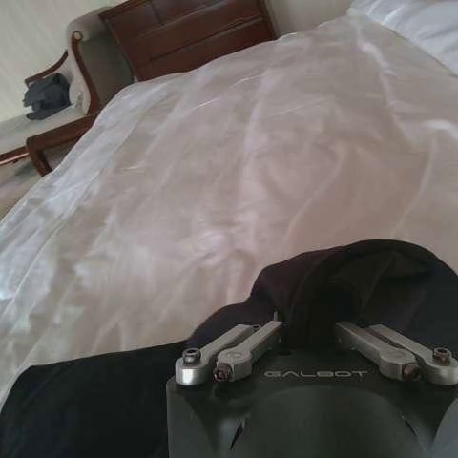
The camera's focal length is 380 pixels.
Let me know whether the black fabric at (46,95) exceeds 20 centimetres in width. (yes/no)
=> Yes.
